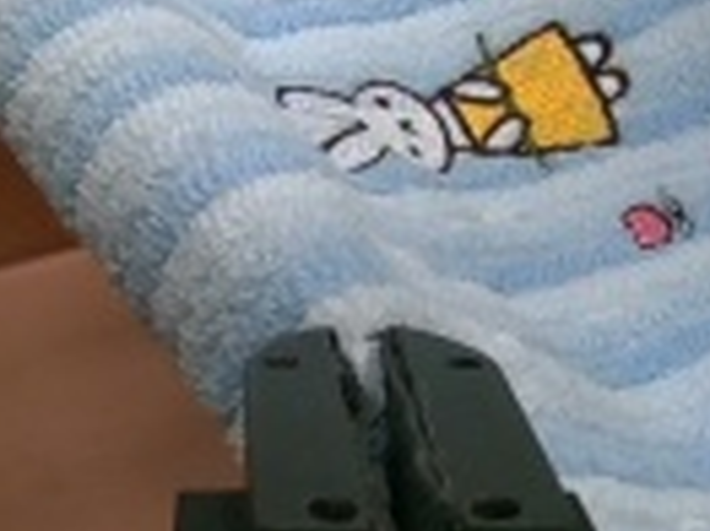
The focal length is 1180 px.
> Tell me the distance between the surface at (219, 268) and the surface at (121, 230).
1.9 centimetres
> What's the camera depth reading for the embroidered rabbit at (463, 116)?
19.1 centimetres
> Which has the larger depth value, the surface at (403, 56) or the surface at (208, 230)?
The surface at (403, 56)
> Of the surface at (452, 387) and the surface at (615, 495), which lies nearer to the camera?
The surface at (452, 387)
